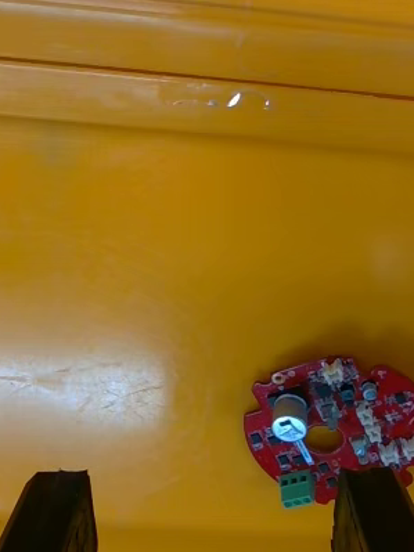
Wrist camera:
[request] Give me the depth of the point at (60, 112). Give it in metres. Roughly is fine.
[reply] Maybe 0.15 m.
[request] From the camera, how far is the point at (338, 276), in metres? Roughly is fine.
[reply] Roughly 0.24 m.
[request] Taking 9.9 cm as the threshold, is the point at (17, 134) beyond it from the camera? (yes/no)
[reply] yes
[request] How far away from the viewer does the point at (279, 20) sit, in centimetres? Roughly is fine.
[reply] 19 cm.
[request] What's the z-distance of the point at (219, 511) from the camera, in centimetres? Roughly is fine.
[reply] Somewhere near 30 cm.
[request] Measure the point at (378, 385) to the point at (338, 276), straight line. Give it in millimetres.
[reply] Around 54 mm.
